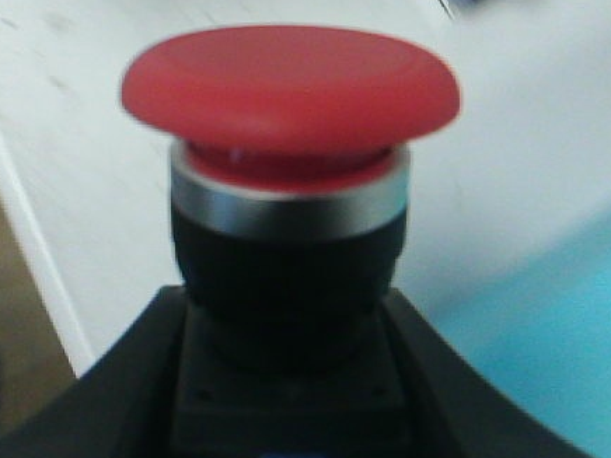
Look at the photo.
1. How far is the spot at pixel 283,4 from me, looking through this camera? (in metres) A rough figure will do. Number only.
0.37
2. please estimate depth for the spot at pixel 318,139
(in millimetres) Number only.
76
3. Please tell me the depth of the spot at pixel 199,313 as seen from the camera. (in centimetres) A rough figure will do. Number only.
10
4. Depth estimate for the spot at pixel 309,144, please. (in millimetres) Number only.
76
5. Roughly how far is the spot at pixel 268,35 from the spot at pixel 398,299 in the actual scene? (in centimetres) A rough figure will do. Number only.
4
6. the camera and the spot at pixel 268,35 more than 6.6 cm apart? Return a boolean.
true
